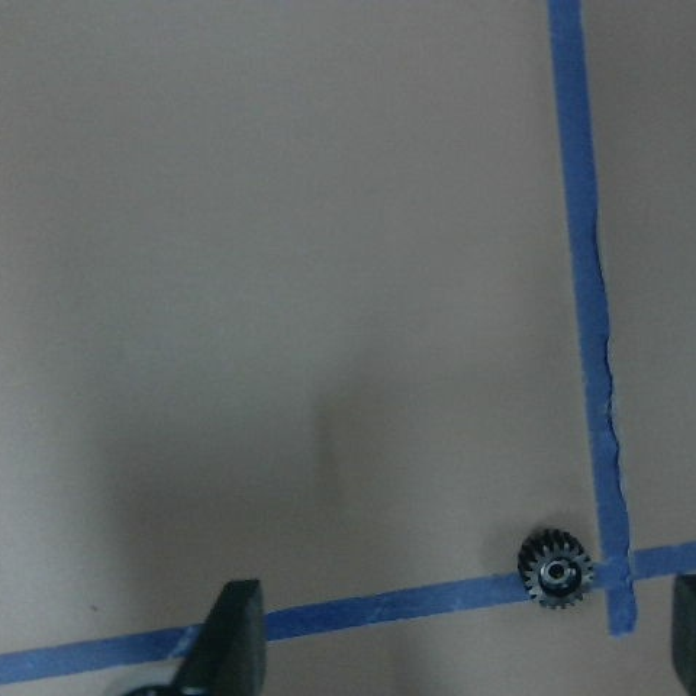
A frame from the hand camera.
**Question:** Depth of the small black toothed bearing gear @ 554,564 from the viewer, in cm? Return JSON.
**Answer:** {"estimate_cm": 20.7}

**Question:** What left-right shift would put the TCP in line with the small black toothed bearing gear @ 554,564, in cm? Return JSON. Count right as positive.
**Answer:** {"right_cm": 3.1}

